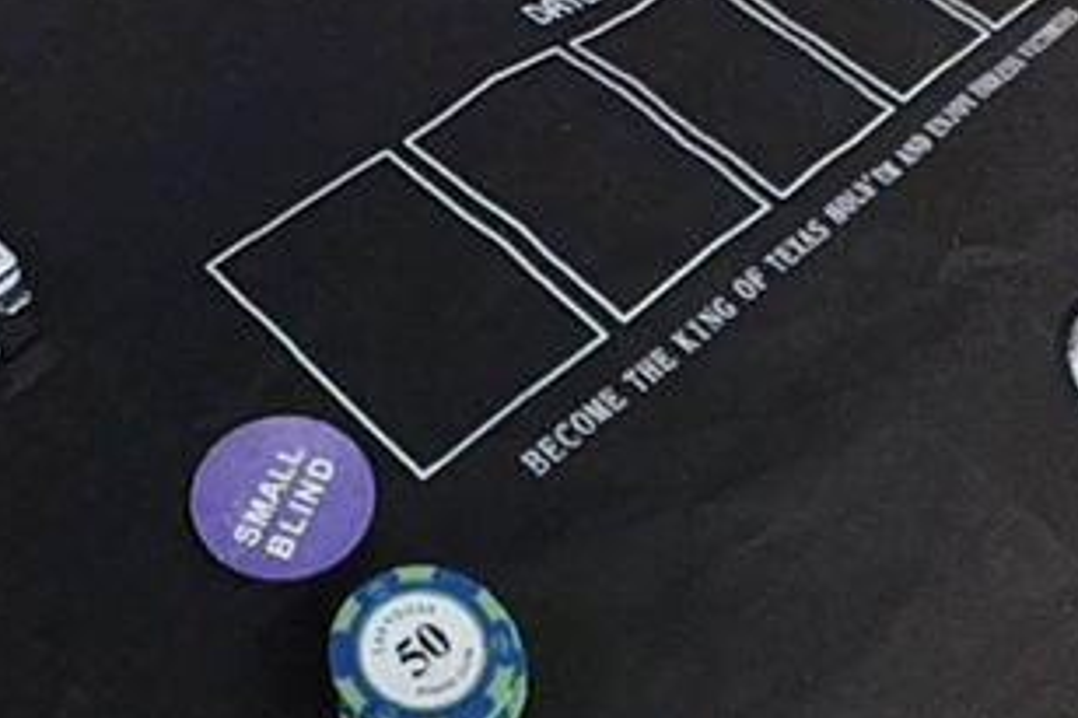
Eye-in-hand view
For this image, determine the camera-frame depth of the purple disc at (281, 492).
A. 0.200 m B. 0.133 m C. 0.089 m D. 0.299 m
D.
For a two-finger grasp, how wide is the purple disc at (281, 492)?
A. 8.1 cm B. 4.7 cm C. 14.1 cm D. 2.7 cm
B.
